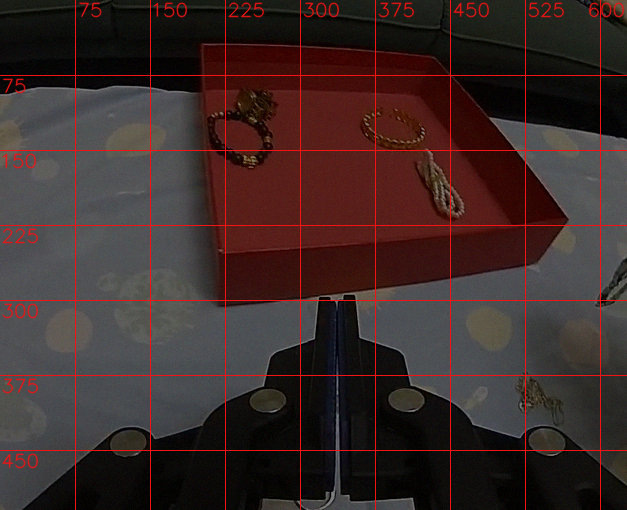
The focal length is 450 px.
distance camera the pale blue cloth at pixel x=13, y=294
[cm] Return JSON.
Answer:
{"answer_cm": 22.9}
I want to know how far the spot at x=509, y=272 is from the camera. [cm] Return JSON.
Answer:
{"answer_cm": 30.9}
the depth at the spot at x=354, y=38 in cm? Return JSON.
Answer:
{"answer_cm": 84.8}
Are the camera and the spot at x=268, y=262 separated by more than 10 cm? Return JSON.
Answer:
{"answer": true}
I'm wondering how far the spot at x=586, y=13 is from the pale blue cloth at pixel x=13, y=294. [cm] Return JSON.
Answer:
{"answer_cm": 142.0}
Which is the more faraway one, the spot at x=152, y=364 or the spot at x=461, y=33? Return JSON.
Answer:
{"answer": "spot at x=461, y=33"}
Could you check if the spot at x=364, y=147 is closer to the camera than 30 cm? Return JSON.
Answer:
{"answer": false}
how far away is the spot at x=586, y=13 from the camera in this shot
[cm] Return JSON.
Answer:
{"answer_cm": 97.6}
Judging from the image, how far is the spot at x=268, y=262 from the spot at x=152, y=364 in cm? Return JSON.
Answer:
{"answer_cm": 8.5}
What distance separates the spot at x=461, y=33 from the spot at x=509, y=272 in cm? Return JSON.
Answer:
{"answer_cm": 76.8}
